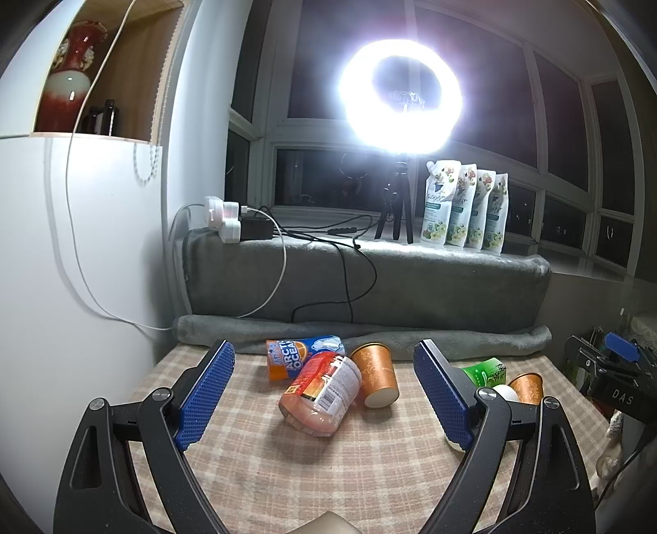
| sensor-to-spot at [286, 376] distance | 35.7 centimetres |
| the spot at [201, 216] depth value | 57.2 centimetres |
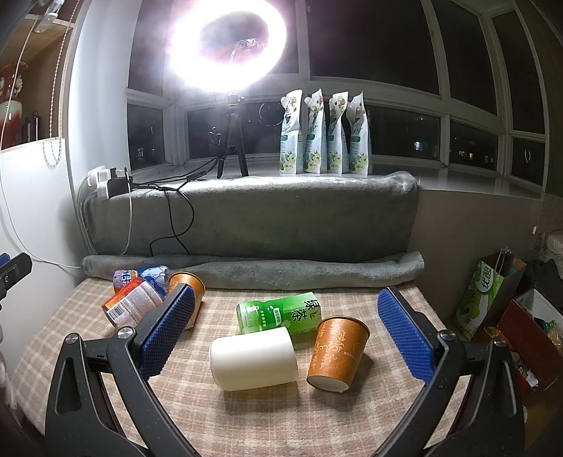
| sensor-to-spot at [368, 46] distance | 84.2 centimetres |
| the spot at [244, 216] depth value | 41.5 centimetres |
